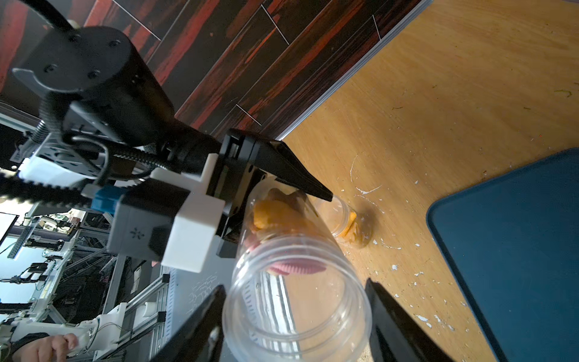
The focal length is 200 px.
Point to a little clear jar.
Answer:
(337, 213)

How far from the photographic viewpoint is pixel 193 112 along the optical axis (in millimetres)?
620

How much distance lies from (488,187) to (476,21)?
0.355 m

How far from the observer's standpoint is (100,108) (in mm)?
137

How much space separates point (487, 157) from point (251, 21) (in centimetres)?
56.6

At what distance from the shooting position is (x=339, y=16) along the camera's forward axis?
553mm

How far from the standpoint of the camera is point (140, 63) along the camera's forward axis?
13.7cm

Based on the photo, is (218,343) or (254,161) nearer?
(218,343)

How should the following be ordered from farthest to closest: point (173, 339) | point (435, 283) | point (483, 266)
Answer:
1. point (435, 283)
2. point (483, 266)
3. point (173, 339)

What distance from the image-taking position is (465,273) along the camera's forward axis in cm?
29.2

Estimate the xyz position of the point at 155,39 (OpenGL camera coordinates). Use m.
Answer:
(-0.328, 0.309, -0.479)

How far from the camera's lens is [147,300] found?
814 millimetres

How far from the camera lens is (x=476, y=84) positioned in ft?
1.246

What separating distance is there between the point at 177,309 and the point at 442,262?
77.2cm

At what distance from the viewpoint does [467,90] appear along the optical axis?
1.263 ft

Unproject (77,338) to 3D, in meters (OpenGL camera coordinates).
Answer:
(-0.842, -0.575, -0.787)

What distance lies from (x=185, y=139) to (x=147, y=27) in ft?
1.509

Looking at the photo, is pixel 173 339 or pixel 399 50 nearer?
pixel 173 339
